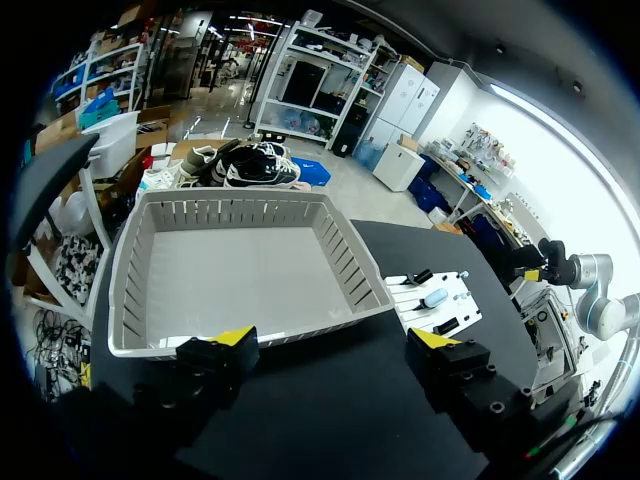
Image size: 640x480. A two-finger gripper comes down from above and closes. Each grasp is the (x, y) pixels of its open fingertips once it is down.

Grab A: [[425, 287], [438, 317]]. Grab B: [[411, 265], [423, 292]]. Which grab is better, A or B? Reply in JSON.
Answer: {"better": "A", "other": "misses"}

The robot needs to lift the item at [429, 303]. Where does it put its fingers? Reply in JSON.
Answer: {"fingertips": [[425, 292], [435, 311]]}

